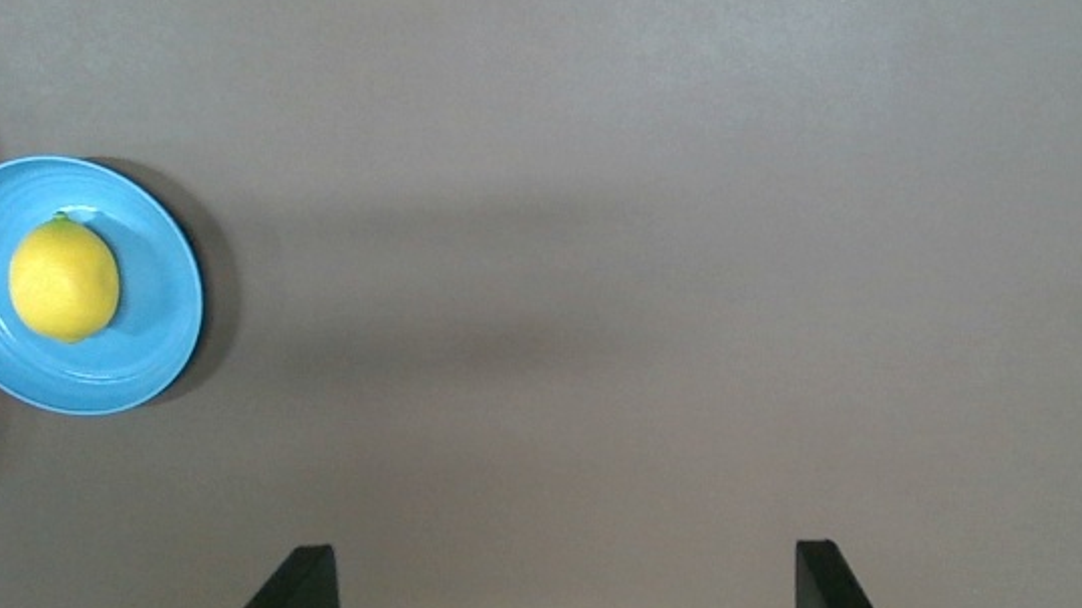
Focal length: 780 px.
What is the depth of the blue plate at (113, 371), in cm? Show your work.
Actual size ≈ 19.4 cm
Edge pixels: (87, 162), (87, 413)
Size in pixels = 413 - 162 = 251 px
Distance = focal length * actual size / size in pixels = 780 * 19.4 / 251 = 60.3 cm
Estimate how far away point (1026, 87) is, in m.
0.560
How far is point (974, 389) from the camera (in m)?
0.608
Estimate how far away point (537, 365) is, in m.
0.607
